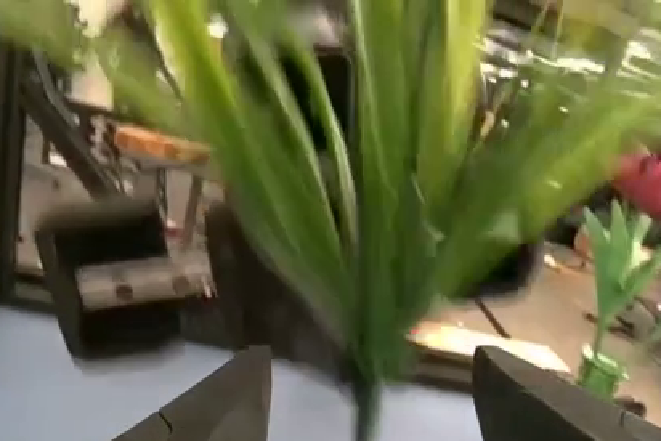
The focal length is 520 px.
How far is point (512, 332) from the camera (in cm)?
313.6
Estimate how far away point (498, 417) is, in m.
0.095
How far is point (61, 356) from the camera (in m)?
0.491
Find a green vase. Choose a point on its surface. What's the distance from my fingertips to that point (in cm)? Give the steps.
Where the fingertips would meet: at (386, 372), depth ≈ 10.9 cm
Green vase: at (600, 377), depth ≈ 48.8 cm
Forward = object depth - fingertip depth = 48.8 - 10.9 = 37.9 cm
Right of the fingertips ≈ 23.9 cm
Down from the fingertips ≈ 7.0 cm
Total distance = √(forward² + right² + down²) = √(37.9² + 23.9² + 7.0²) = 45.3 cm
